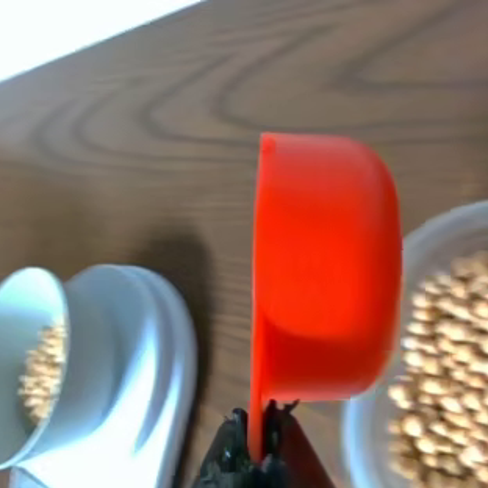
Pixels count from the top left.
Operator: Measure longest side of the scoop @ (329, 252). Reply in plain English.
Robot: End to end, the scoop @ (329, 252) spans about 54 mm.
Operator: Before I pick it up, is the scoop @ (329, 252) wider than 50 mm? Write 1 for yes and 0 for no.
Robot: 0
